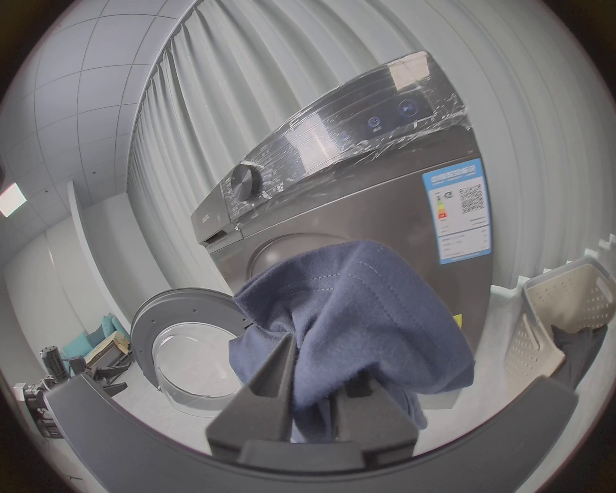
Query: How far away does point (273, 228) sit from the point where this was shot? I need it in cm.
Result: roughly 26.8cm
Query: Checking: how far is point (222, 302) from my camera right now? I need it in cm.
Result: roughly 37.8cm
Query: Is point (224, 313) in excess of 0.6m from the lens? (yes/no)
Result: no
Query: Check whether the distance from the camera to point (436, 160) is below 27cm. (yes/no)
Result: yes
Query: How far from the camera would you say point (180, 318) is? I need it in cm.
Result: roughly 33.7cm
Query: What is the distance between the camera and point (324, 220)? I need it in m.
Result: roughly 0.221m
